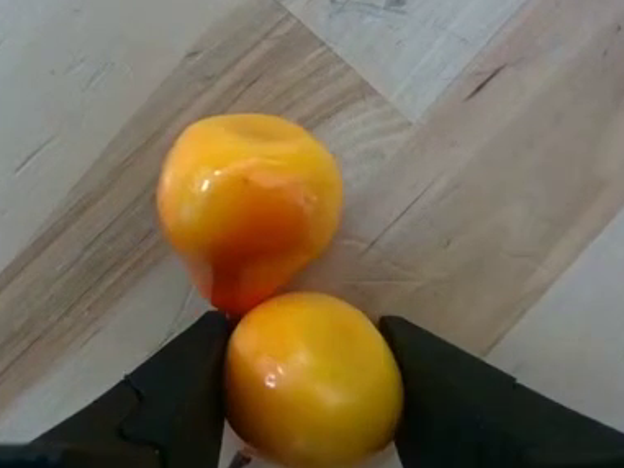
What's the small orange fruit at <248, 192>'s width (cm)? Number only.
2.7
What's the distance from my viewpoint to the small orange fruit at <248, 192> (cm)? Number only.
7.7
